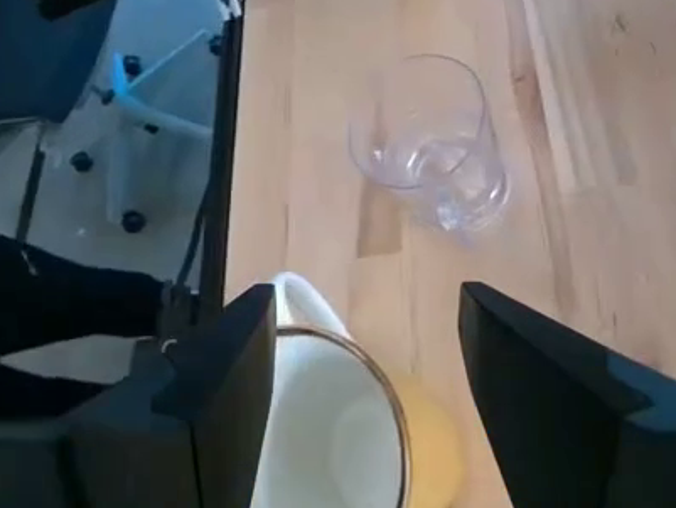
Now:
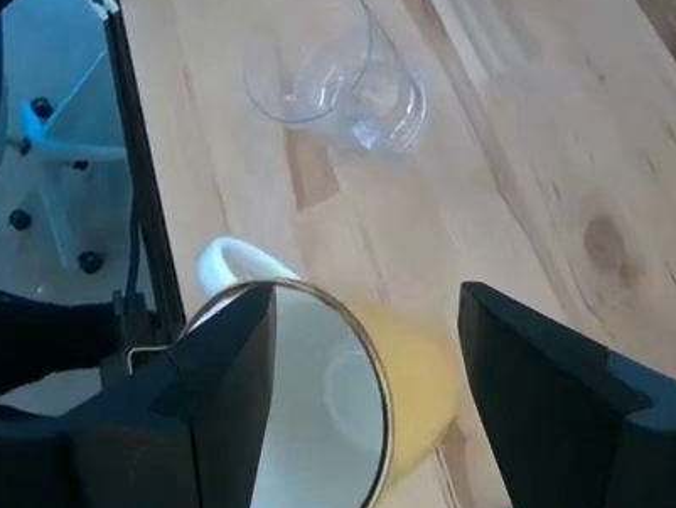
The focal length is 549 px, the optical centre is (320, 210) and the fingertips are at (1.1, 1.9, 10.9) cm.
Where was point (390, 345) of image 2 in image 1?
[417, 418]
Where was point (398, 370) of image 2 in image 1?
[420, 443]
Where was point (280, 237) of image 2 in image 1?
[333, 277]
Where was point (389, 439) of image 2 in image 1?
[403, 504]
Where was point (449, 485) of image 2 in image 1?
out of view
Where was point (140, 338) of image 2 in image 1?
[177, 331]
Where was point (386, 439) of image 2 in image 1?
[401, 503]
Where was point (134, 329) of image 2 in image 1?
[173, 321]
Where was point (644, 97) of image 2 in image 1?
out of view
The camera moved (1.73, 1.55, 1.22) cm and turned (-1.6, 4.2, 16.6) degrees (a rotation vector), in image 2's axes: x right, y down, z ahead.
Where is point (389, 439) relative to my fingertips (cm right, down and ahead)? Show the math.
Same point in image 1: (403, 504)
Lens distortion: small
Without the rotation = (403, 504) rotated by (1.6, -4.2, -16.6) degrees = (438, 452)
Shift in x = 438 − 389 = 49 px
Pixels from centre = 438 − 320 = 118 px
Depth = (focal length × move right − pixels from centre × move ahead) ÷ shift = (549 × 1.73 − 118 × 1.22) ÷ 49 = (949.77 − 143.96) ÷ 49 = 805.81 ÷ 49 = 16.4 cm
Right of the camera = (x − centre x) × depth ÷ focal length = (389 − 320) × 16.4 ÷ 549 = 2.1 cm
Down from the camera = (y − centre y) × depth ÷ focal length = (439 − 210) × 16.4 ÷ 549 = 6.8 cm
From the fingertips = (right, down, depth) − fingertips = (2.1, 6.8, 16.4) − (1.1, 1.9, 10.9) = (1.0, 4.9, 5.5) cm
Between the fingers? no
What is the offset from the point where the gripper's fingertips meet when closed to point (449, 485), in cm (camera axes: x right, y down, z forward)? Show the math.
Same point in image 1: out of view, so can't triangulate
Estimated depth ≈ 26.8 cm
Right of the camera = (x − centre x) × depth ÷ focal length = (449 − 320) × 26.8 ÷ 549 = 6.3 cm
Down from the camera = (y − centre y) × depth ÷ focal length = (485 − 210) × 26.8 ÷ 549 = 13.4 cm
From the fingertips = (right, down, depth) − fingertips = (6.3, 13.4, 26.8) − (1.1, 1.9, 10.9) = (5.2, 11.5, 15.9) cm
Between the fingers? no
